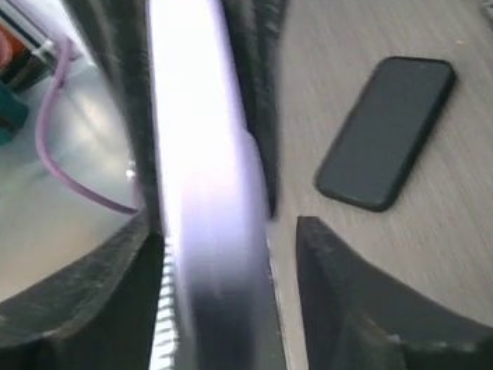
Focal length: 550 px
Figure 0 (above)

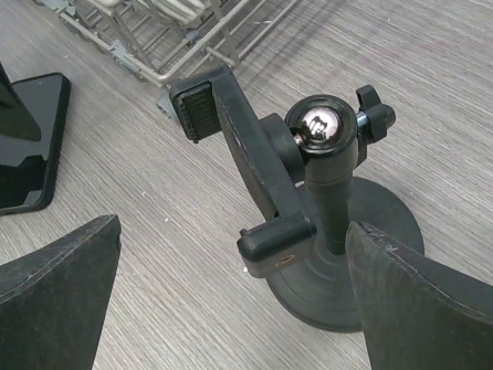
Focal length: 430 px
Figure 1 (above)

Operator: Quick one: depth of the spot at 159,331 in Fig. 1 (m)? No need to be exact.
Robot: 0.32 meters
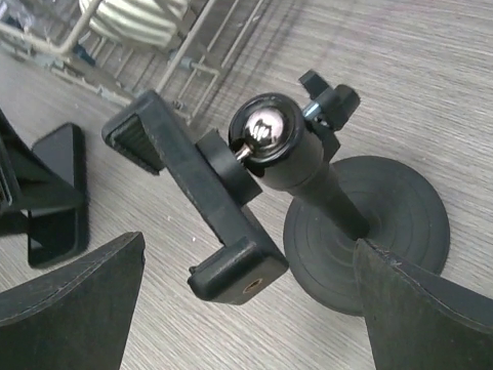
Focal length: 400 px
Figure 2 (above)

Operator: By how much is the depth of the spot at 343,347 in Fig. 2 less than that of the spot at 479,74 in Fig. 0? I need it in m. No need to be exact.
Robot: 0.19 meters
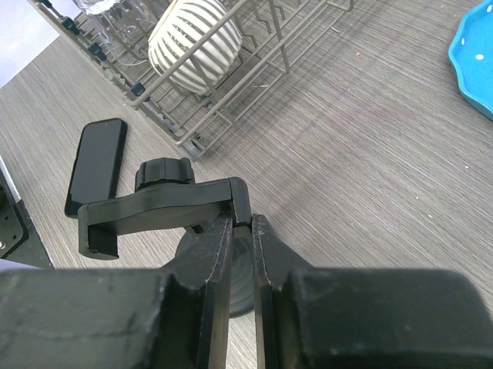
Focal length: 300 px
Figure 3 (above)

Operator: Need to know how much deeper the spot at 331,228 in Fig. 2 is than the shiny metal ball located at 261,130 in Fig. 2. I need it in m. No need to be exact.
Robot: 0.14 meters
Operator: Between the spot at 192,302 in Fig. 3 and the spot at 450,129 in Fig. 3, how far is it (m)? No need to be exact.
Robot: 0.36 meters
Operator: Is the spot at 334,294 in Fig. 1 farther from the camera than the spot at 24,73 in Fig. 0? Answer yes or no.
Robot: no
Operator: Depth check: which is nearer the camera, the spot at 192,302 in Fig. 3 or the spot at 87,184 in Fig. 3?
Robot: the spot at 192,302 in Fig. 3
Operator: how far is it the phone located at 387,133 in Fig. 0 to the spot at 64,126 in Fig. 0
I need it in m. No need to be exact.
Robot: 0.48 meters
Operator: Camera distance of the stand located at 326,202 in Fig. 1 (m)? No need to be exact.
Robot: 0.20 meters
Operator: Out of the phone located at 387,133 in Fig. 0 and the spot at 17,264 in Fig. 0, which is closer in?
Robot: the phone located at 387,133 in Fig. 0
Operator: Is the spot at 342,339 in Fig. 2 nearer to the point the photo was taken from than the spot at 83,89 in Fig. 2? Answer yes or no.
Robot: yes
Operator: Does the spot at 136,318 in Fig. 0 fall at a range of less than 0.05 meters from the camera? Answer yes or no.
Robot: no
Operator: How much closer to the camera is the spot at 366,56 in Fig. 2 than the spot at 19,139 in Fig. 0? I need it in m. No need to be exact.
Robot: 0.48 meters
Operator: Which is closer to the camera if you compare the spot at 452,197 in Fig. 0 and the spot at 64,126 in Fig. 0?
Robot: the spot at 452,197 in Fig. 0
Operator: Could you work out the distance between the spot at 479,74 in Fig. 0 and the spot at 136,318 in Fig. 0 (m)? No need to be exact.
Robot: 0.43 meters
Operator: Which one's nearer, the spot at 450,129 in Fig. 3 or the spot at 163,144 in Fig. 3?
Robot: the spot at 450,129 in Fig. 3
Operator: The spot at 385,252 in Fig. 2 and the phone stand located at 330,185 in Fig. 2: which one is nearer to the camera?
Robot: the spot at 385,252 in Fig. 2
